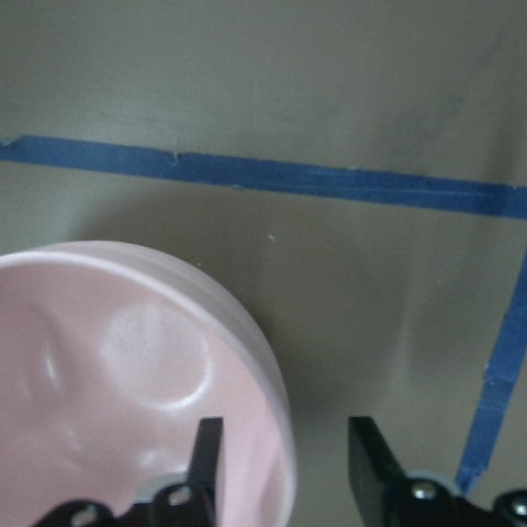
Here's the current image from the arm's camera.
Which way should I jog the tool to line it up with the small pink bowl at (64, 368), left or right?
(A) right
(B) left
B

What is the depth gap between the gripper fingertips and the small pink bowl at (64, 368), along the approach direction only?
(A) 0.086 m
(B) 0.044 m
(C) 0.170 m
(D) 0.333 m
B

